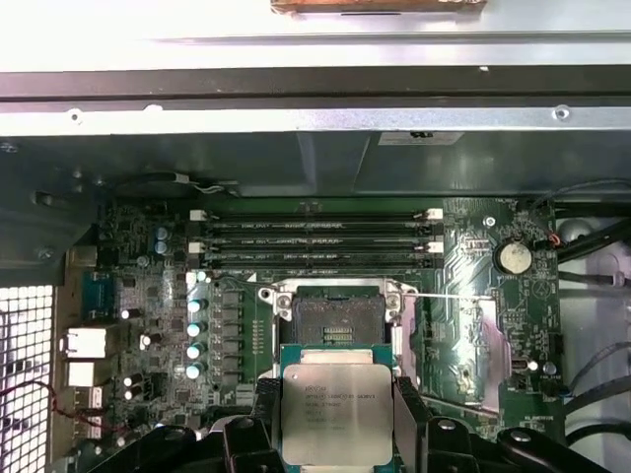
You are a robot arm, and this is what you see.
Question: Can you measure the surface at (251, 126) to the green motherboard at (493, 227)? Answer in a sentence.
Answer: The vector from the surface at (251, 126) to the green motherboard at (493, 227) has a length of 0.199 meters.

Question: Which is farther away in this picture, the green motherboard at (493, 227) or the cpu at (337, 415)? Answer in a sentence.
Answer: Of the green motherboard at (493, 227) and the cpu at (337, 415), the one farther from the camera is the green motherboard.

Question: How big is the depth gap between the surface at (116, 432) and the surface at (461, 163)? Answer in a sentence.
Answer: The surface at (116, 432) is more remote from the camera than the surface at (461, 163) by 0.060 meters.

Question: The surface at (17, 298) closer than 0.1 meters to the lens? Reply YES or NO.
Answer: NO

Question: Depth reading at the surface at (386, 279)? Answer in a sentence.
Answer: Measured from the camera, the surface at (386, 279) is 0.250 meters away.

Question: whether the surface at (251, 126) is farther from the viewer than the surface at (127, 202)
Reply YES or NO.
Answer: NO

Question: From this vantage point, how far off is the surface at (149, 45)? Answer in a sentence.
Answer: The picture puts the surface at (149, 45) at a depth of 0.283 meters.

